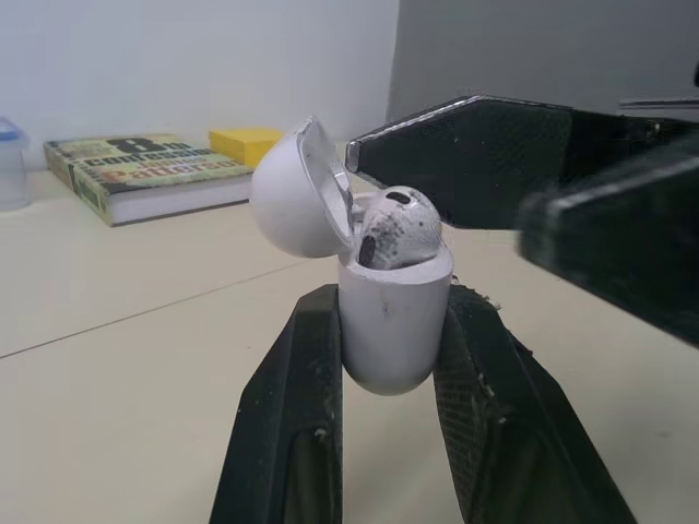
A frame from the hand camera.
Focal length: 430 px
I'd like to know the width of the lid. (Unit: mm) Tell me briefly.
The span of the lid from edge to edge is 19 mm.
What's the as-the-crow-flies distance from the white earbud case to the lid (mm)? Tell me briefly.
Measured in 3D, the distance from the white earbud case to the lid is 27 mm.
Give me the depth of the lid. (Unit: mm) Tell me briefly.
The depth of the lid is 67 mm.
